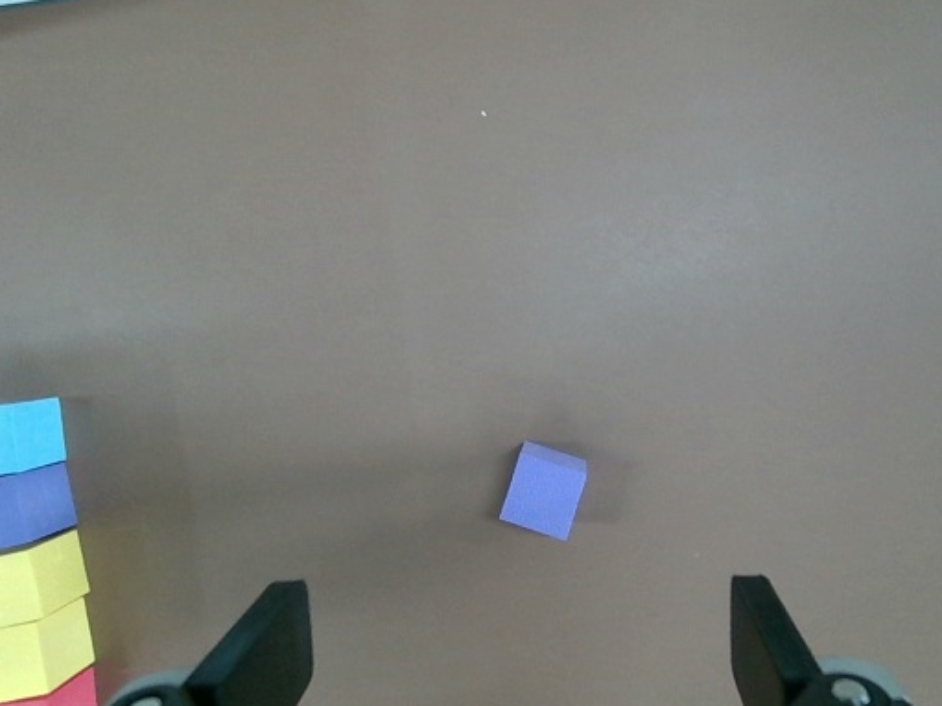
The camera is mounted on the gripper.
(1) If we only count the gripper's forward direction, how far is the purple block @ x=550, y=476 from the fingertips, in centimetres?
Solution: About 42.5 centimeters.
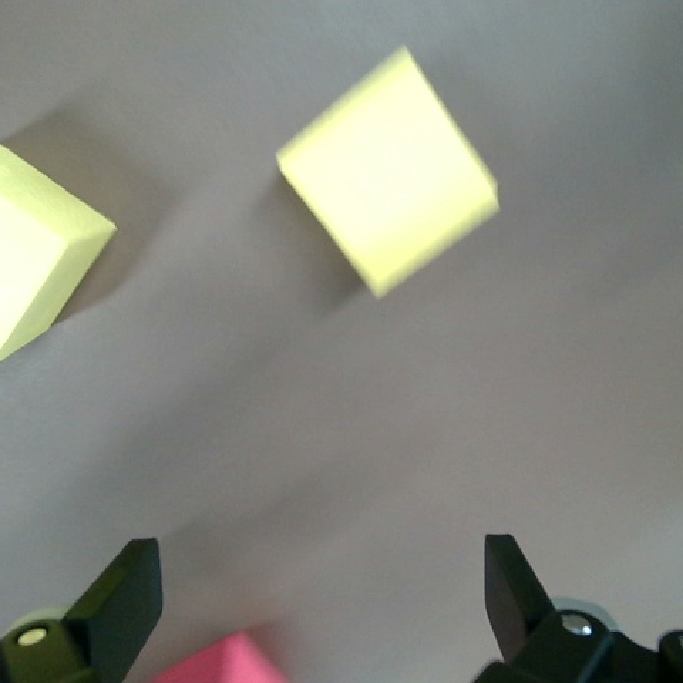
(2) If we only count the gripper's forward direction, how far is the small matte yellow foam cube @ x=0, y=245 from the fingertips, in centimetres?
Solution: About 4.4 centimeters.
